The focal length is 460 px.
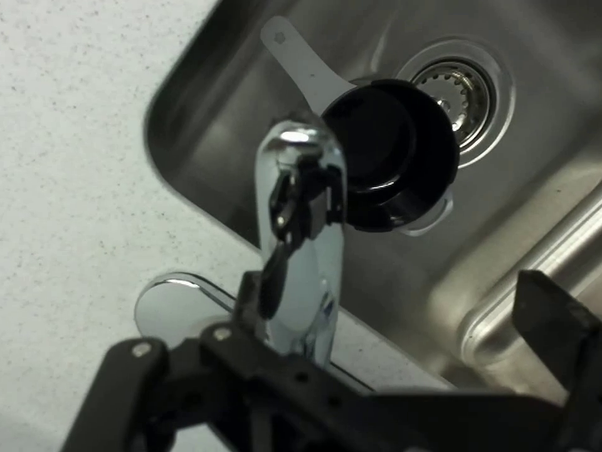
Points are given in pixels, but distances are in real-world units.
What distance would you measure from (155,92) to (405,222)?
0.208 metres

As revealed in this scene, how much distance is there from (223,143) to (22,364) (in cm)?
22.5

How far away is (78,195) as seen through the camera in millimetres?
275

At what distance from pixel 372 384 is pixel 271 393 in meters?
0.259

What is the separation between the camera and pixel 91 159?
0.879 feet

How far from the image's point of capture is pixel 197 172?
40.3 centimetres

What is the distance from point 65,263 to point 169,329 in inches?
3.03

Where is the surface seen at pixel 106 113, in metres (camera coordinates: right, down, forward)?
(-0.109, -0.063, 0.259)

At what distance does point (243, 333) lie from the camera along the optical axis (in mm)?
115

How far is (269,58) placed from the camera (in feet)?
1.250

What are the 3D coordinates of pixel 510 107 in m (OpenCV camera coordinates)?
(0.191, -0.108, 0.419)

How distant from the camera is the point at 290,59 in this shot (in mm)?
327

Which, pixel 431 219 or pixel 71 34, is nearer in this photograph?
pixel 71 34

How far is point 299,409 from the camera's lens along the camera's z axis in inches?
3.28

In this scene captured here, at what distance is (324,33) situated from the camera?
380mm

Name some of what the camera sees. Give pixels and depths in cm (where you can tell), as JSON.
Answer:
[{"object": "sink", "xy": [561, 113], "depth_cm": 41.6}, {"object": "faucet spout", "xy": [307, 263]}, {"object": "black pot", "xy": [423, 150], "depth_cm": 38.6}]

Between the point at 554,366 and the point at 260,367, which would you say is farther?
the point at 554,366

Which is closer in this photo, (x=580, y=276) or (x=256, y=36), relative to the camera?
(x=256, y=36)
